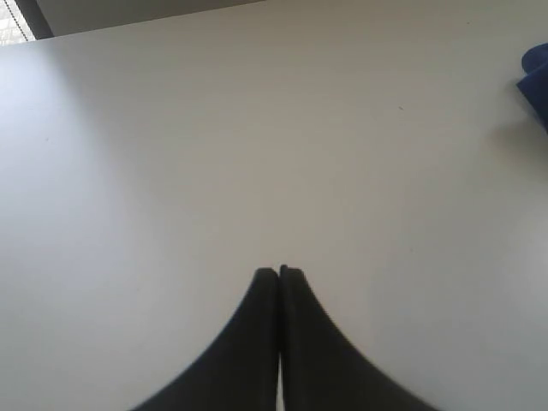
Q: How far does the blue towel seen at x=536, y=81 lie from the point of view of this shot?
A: About 33.0 cm from the camera.
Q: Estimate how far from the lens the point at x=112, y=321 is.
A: The camera is 23.0 cm from the point at x=112, y=321.
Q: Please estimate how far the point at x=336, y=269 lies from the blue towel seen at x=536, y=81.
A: 23.3 cm
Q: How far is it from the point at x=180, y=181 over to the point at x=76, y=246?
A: It's about 8.1 cm.
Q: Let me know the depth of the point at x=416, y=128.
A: Around 32.5 cm.
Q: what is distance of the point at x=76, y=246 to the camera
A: I'd say 27.6 cm.
